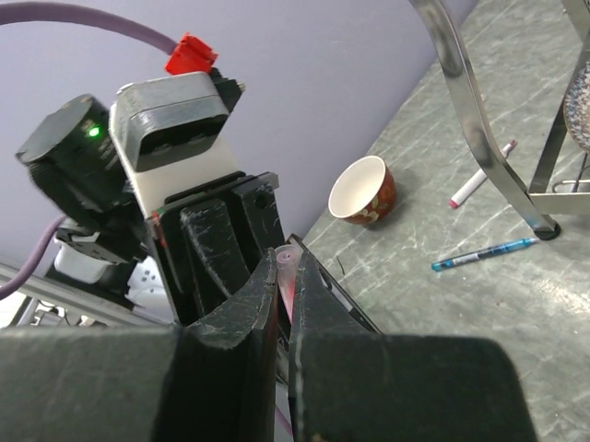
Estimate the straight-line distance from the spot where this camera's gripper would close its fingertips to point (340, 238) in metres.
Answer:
0.50

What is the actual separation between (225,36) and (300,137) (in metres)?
0.22

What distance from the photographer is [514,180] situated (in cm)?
32.1

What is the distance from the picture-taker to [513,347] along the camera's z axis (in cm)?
34.5

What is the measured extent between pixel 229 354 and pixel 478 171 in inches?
19.69

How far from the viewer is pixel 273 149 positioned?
69.2 cm

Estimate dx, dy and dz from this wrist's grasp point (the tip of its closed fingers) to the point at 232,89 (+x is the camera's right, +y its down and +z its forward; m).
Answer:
(-0.029, -0.082, 0.028)

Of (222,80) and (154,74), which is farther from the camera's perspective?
(154,74)

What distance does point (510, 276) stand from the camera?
38.2cm

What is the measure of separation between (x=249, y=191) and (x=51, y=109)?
0.54 m

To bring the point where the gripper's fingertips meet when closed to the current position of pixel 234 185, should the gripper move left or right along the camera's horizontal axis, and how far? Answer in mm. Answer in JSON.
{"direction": "left", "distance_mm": 31}

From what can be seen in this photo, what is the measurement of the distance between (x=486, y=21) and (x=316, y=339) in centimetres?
79.0

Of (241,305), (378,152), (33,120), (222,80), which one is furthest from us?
(378,152)

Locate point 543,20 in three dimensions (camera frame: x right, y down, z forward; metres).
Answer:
(0.364, -0.300, 0.540)

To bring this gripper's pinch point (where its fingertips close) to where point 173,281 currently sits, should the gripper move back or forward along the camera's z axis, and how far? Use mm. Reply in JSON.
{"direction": "forward", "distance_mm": 51}

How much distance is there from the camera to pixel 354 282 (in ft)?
1.84

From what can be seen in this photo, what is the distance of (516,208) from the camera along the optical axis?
353 millimetres

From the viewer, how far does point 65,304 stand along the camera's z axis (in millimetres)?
601

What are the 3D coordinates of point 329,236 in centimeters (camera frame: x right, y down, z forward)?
(5.1, 3.2, 67.5)

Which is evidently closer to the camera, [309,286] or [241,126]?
[309,286]

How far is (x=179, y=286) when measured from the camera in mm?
192

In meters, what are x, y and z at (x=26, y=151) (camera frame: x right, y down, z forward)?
(-0.164, -0.040, 0.212)

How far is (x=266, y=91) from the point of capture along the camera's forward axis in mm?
654

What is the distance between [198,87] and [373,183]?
0.47 meters

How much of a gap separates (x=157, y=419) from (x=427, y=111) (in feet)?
2.25

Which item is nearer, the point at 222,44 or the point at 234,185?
the point at 234,185

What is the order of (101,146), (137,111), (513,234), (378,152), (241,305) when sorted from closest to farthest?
1. (241,305)
2. (137,111)
3. (101,146)
4. (513,234)
5. (378,152)
